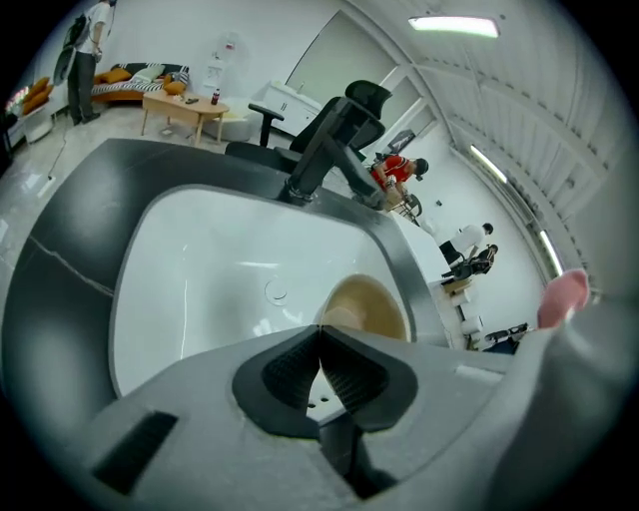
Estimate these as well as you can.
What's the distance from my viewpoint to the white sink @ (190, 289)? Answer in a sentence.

The white sink @ (190, 289) appears at a camera distance of 20.4 cm.

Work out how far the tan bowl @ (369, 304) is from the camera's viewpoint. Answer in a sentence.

The tan bowl @ (369, 304) has a depth from the camera of 15.1 cm.

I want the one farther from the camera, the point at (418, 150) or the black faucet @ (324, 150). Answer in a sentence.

Of the two, the point at (418, 150) and the black faucet @ (324, 150), the farther is the point at (418, 150).

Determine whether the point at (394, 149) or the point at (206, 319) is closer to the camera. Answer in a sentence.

Weighing the point at (394, 149) against the point at (206, 319) for camera distance, the nearer is the point at (206, 319).

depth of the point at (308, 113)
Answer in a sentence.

The distance from the camera to the point at (308, 113) is 196.6 cm.

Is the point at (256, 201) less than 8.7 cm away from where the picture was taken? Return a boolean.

False

